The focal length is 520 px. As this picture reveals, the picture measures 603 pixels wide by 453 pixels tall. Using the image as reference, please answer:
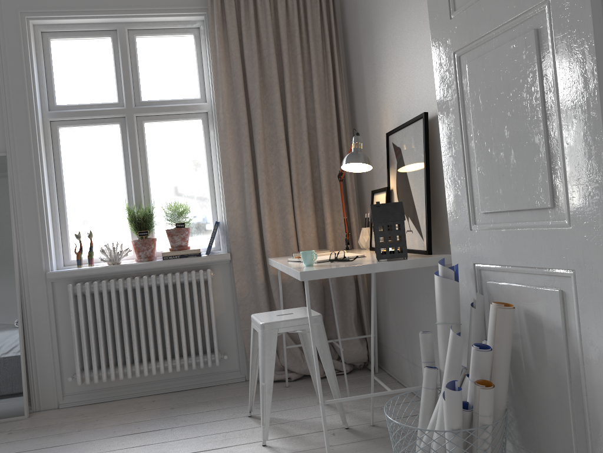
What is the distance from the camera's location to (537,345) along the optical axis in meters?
1.53

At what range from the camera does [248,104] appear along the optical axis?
3337 millimetres

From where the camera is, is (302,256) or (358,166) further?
(358,166)

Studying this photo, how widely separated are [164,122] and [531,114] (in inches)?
98.7

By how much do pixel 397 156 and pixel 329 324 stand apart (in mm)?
1268

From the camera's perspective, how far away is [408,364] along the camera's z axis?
2.87m

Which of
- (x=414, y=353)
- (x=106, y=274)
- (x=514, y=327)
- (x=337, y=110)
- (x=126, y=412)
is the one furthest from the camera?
(x=337, y=110)

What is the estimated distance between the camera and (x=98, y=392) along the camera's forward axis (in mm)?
3195

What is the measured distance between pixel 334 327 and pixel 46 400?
5.90 feet

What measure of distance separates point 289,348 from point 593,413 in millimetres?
2101

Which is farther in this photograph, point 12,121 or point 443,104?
point 12,121

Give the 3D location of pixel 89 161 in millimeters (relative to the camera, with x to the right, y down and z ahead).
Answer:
(-1349, -399, 3328)

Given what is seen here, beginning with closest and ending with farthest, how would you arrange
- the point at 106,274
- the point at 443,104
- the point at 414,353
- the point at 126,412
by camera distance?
the point at 443,104 → the point at 414,353 → the point at 126,412 → the point at 106,274

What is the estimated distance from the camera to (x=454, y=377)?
1500 millimetres

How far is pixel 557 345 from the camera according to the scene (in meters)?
1.45

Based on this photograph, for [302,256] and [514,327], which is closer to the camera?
[514,327]

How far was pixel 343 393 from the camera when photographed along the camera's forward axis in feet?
9.58

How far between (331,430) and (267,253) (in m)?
1.16

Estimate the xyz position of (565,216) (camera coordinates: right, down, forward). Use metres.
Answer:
(0.70, -0.02, 1.39)

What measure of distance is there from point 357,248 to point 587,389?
199cm

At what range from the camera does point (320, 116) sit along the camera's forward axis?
3309 mm

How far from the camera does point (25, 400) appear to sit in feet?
9.88

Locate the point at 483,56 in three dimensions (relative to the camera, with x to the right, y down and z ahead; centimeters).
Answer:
(57, -52, 163)
